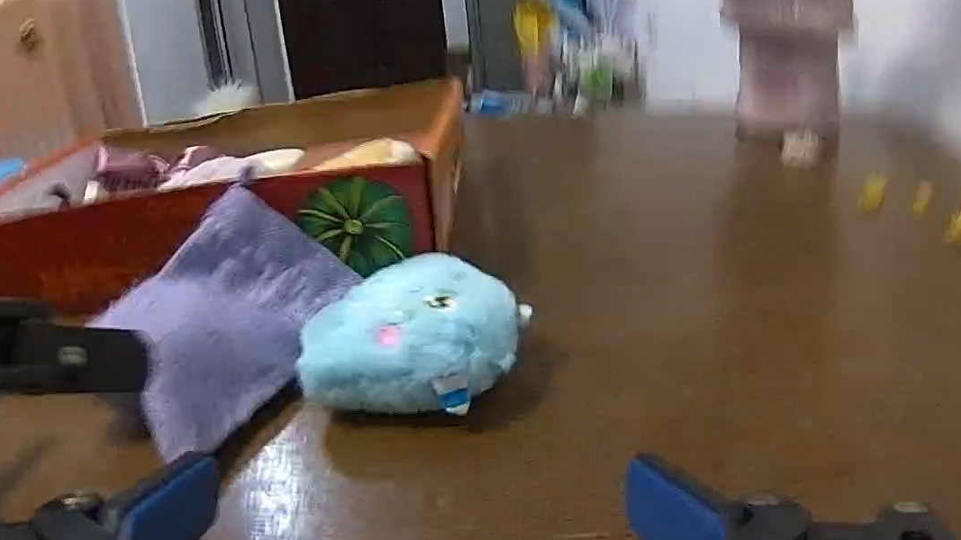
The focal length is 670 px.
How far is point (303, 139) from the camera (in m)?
0.50
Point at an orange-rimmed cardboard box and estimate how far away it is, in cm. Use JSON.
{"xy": [15, 243], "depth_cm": 31.8}
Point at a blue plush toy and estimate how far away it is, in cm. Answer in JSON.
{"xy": [425, 333], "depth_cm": 22.4}
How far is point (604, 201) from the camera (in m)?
0.42
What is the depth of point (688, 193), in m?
0.42
